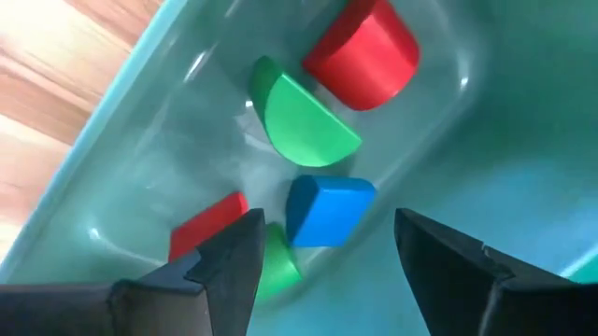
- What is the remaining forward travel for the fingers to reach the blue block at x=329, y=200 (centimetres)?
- 2.5 centimetres
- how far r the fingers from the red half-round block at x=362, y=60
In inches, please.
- 2.2 inches
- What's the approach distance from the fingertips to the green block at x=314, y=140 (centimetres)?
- 0.8 centimetres
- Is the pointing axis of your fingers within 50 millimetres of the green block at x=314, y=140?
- Yes
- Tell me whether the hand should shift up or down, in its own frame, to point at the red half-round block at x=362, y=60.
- Up
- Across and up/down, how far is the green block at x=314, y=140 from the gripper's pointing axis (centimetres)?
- Left 0.7 centimetres and up 2.7 centimetres
